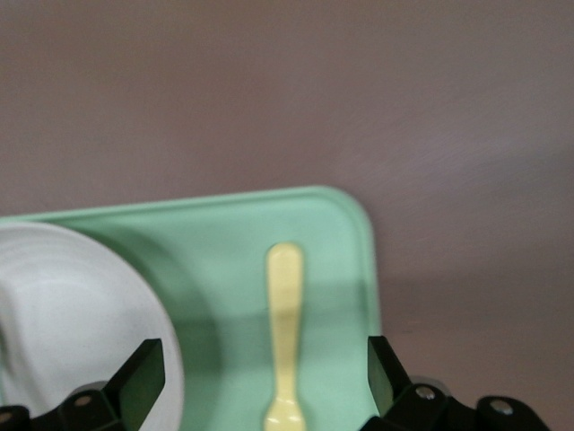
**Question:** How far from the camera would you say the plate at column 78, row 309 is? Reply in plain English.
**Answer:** In camera coordinates, the plate at column 78, row 309 has a depth of 237 millimeters.

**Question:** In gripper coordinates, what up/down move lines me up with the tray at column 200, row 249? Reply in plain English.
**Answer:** The up/down offset of the tray at column 200, row 249 from the tool axis, in the gripper's own frame, is 30 millimeters up.

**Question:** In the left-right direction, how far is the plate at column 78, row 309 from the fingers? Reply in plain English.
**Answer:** The left/right displacement of the plate at column 78, row 309 relative to the tool tip is 134 millimeters left.

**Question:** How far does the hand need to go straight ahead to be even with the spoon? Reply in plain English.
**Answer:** Depth-wise, along the approach, the spoon lies in front of the fingers by 56 millimeters.

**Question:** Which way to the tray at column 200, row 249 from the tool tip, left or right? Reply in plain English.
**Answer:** To reach the tray, the hand has to go left.

